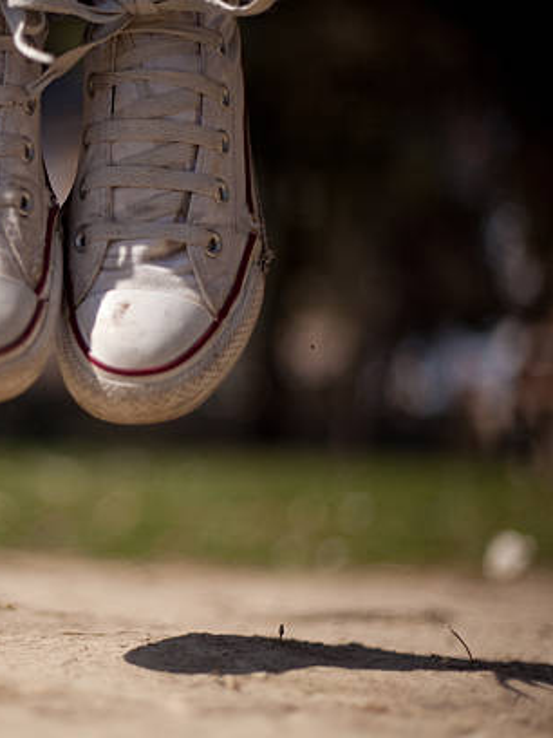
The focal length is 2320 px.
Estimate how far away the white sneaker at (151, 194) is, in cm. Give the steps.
Edges: (174, 12), (159, 422)
Actual span across the view ≈ 18.6 cm
Span in the image = sqrt((174 - 159)^2 + (422 - 12)^2) = 410 px
Distance from the camera = focal length * actual span / span in the image = 2320 * 18.6 / 410 = 105.2 cm
